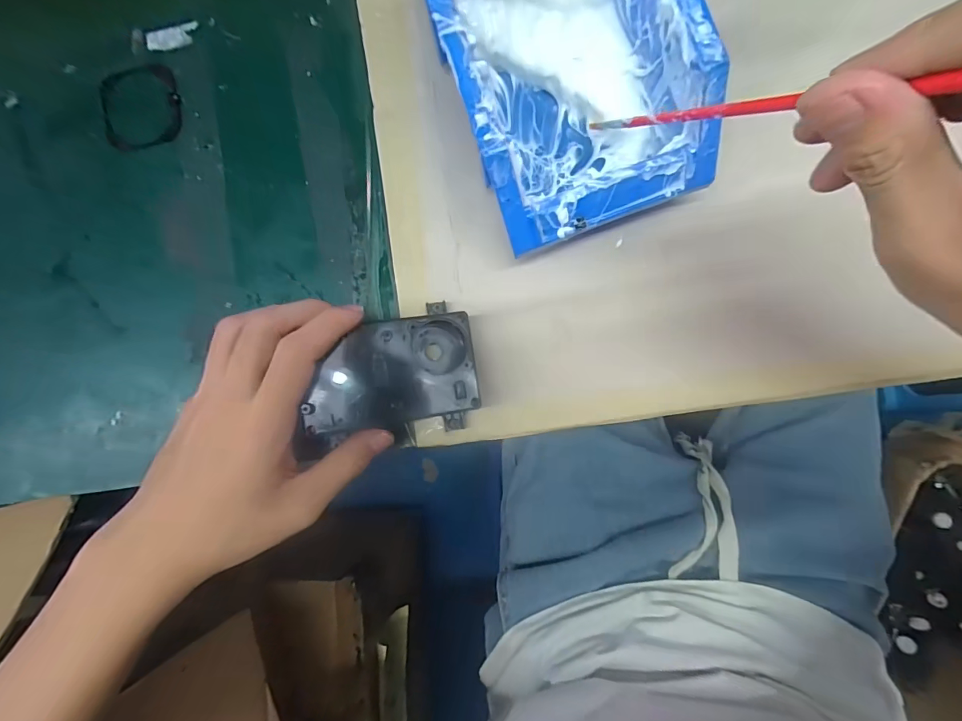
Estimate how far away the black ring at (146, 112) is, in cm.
32.2
